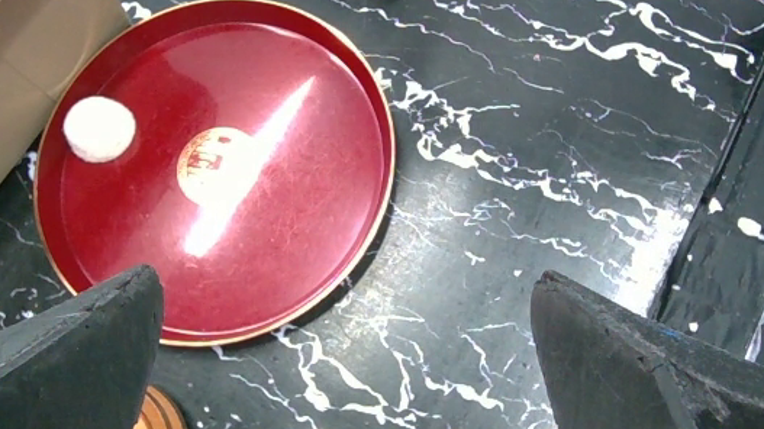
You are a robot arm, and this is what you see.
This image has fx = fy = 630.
object width the round white pastry seen at (97, 125) = 2.2 inches
range the red plate seen at (239, 197) to the round white pastry seen at (97, 125) = 5.4 inches
range to the red plate seen at (239, 197) = 20.5 inches
